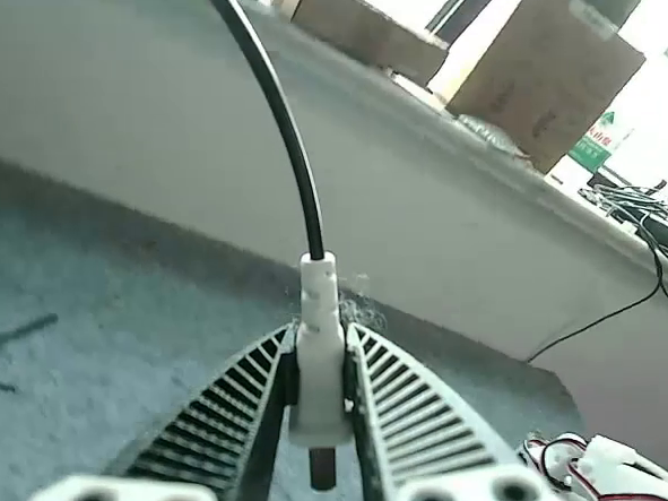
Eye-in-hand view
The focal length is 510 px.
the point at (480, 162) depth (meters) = 0.58
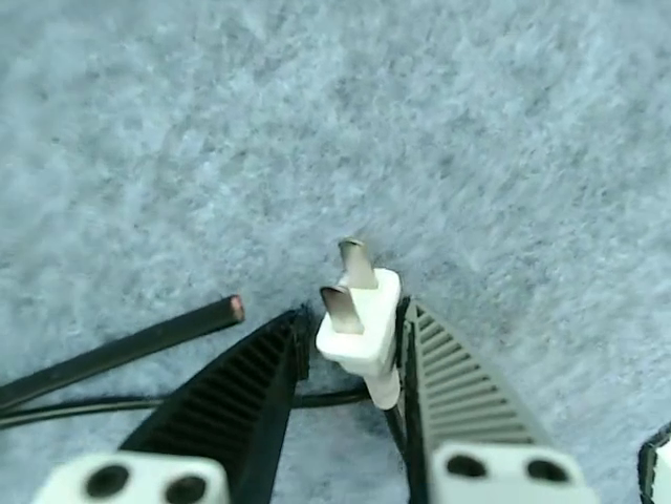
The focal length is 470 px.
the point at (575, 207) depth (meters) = 0.12
